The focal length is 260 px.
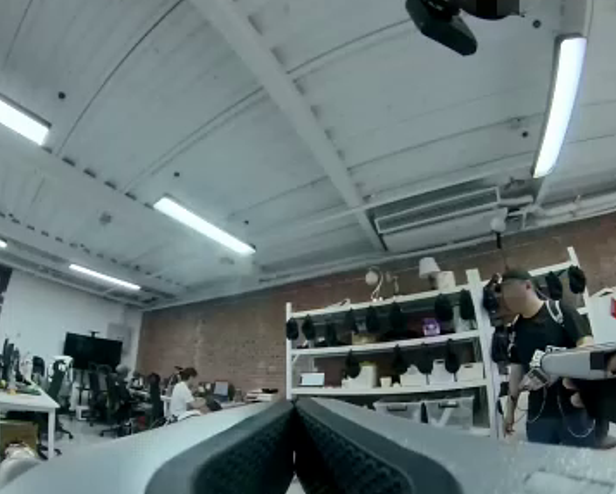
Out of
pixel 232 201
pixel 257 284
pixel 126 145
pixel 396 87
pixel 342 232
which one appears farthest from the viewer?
pixel 257 284

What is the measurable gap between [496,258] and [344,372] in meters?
2.267

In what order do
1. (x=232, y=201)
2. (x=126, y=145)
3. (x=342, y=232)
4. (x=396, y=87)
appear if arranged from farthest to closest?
(x=342, y=232) > (x=232, y=201) > (x=126, y=145) > (x=396, y=87)

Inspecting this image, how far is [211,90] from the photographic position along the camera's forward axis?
1.624 meters

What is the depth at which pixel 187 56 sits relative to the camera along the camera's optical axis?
1.375 m

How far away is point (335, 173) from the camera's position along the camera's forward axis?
2.212 meters

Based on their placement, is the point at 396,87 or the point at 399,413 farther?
the point at 399,413

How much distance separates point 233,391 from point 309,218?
2860mm

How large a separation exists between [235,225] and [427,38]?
268.9 cm

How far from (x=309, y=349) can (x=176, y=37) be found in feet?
9.745

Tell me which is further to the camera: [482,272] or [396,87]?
[482,272]

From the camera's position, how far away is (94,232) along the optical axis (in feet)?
10.206

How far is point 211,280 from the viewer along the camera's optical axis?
4927mm

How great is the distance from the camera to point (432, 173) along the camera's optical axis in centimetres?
247.3

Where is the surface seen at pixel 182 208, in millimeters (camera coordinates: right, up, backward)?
(-1098, 352, -2142)

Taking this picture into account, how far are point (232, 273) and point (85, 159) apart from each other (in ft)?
9.992

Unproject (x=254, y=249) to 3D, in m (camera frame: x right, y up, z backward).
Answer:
(-0.612, -0.027, -2.946)

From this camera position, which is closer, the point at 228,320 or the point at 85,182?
the point at 85,182

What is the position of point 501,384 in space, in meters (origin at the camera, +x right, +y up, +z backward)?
(1.735, -1.183, -1.847)

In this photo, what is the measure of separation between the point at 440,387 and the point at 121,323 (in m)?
5.970

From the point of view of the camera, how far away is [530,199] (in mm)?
2467

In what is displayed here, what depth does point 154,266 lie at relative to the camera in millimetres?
4268

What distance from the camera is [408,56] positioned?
4.788 ft
